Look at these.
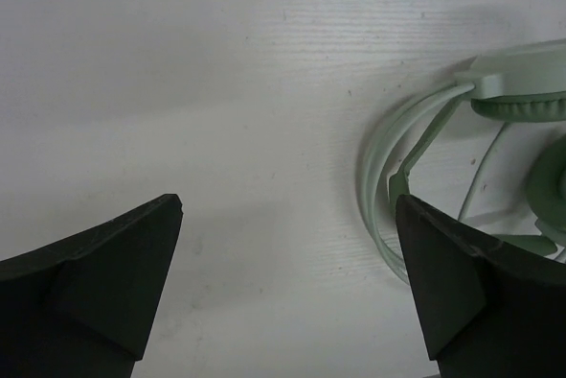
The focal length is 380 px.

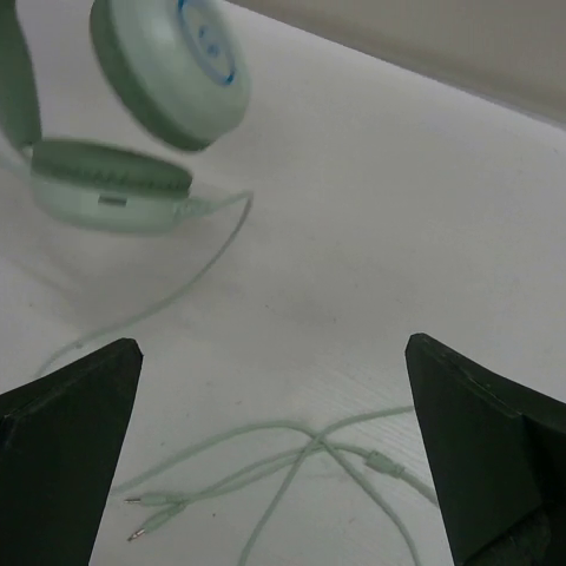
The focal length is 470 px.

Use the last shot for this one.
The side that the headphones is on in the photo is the left.
